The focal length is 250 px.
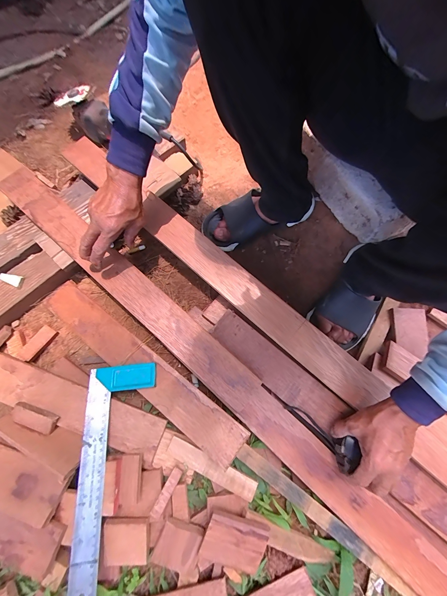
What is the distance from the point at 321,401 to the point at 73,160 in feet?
2.217

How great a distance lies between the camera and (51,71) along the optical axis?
2.317 feet

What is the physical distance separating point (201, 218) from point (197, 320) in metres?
0.247

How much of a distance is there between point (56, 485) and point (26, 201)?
49.4cm

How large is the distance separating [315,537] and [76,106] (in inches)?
38.32

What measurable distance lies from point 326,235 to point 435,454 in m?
0.438

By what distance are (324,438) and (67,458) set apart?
407 millimetres

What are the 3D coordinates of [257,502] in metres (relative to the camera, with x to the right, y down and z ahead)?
(0.055, 0.332, 0.399)

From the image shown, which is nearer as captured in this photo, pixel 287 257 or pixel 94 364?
pixel 94 364

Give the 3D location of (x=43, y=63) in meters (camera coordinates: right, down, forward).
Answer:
(-0.518, -0.678, 0.711)

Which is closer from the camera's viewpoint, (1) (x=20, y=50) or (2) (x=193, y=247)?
(2) (x=193, y=247)

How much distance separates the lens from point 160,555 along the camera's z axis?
14.03 inches

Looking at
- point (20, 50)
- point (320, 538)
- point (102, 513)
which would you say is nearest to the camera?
point (102, 513)

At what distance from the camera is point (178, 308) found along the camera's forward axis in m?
0.446

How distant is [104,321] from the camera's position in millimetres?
469

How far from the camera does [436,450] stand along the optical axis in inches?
15.30

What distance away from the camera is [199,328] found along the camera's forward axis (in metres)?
0.441

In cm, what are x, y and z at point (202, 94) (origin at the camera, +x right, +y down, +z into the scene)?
(-5.9, -56.6, 68.6)

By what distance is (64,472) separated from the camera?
360 mm

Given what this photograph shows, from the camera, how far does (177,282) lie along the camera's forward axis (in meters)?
0.521

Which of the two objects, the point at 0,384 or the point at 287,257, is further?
the point at 287,257

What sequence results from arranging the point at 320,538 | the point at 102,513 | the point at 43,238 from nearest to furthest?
the point at 102,513
the point at 320,538
the point at 43,238

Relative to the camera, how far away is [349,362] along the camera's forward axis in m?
0.418
